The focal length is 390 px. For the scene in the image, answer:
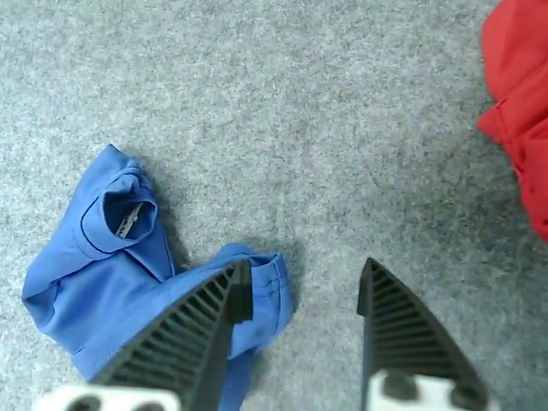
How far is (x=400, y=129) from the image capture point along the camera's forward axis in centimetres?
24.6

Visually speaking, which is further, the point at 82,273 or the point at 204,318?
the point at 82,273

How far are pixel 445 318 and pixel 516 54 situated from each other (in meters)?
0.152

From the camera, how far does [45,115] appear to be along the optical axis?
0.324m

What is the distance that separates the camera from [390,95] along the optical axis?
0.252m

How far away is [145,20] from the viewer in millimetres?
316

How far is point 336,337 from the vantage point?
0.232 meters

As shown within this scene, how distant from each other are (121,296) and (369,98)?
20.2 cm

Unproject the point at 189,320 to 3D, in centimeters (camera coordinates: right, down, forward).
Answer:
(-2.1, 3.0, 10.0)

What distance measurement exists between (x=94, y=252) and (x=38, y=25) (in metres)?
0.249

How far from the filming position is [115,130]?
30.3cm

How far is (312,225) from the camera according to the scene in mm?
249

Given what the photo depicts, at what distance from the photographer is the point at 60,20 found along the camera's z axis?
1.118 feet

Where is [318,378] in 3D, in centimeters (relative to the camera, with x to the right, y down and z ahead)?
(2.7, 10.2, 23.1)

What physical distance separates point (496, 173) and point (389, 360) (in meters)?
0.183

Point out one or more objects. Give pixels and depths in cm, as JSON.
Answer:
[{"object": "blue shirt", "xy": [103, 282], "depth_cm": 24.0}, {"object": "grey mat", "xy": [300, 128], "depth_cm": 26.3}]

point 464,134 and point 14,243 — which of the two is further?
point 14,243

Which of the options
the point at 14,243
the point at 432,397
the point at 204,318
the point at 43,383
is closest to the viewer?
the point at 432,397
